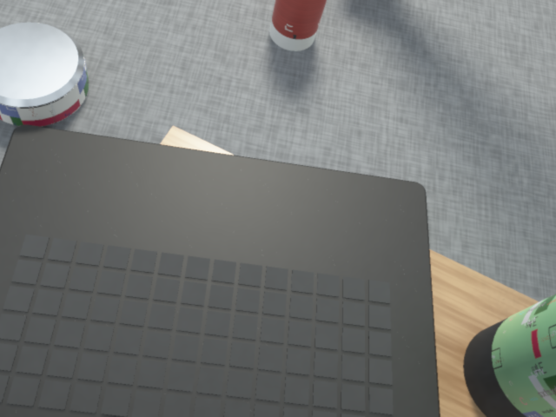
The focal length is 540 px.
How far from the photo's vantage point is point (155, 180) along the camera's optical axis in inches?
16.15

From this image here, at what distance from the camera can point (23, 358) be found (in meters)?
0.34

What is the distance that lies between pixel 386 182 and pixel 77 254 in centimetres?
24.4

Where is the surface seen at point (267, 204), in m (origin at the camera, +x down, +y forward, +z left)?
(-0.003, 0.417, 0.008)

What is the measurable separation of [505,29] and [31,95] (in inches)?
18.18

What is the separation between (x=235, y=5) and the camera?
0.52m

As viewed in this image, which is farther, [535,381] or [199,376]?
[199,376]

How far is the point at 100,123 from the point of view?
1.439ft

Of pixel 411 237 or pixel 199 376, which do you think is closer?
pixel 199 376

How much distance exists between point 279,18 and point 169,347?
300 millimetres

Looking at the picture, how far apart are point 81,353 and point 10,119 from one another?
0.19m

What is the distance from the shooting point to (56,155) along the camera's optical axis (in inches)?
15.97

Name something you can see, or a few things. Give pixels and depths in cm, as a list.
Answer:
- laptop (187, 289): 37.5 cm
- can (29, 74): 40.7 cm

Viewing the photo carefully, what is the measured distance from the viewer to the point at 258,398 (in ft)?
1.15

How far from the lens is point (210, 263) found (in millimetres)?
388

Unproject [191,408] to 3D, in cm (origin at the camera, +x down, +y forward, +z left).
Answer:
(12.7, 34.2, 5.5)

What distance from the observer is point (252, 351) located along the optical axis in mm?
364
